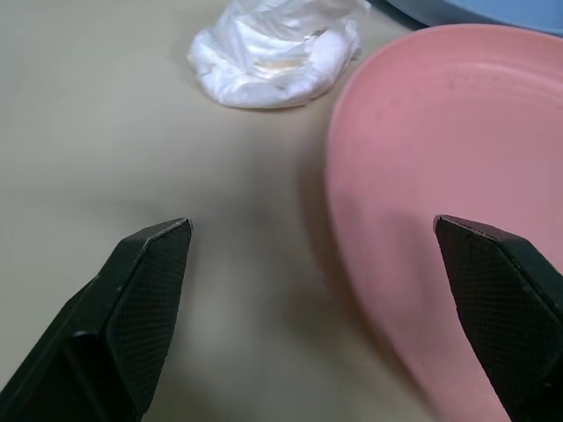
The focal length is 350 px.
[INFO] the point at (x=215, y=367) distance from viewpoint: 99 millimetres
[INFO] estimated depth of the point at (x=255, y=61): 149 millimetres
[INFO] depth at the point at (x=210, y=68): 148 millimetres
